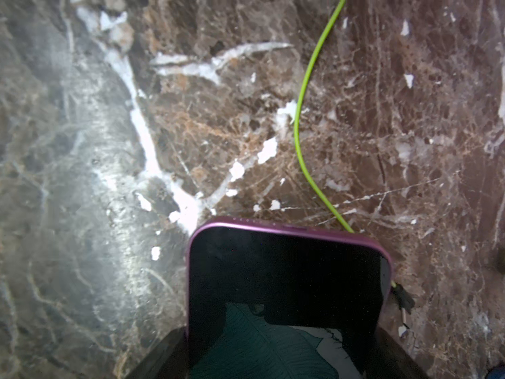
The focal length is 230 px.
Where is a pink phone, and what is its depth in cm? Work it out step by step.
Pixel: (288, 288)
Opposite edges: (188, 312), (379, 313)
Apparent span = √((379 - 188)² + (313 - 312)²) = 191 px
Physical span ≈ 7.1 cm
Distance from the camera = focal length × physical span / apparent span = 230 × 7.1 / 191 = 8.5 cm
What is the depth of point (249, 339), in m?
0.086
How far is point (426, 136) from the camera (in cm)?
14.7
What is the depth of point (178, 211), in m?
0.118
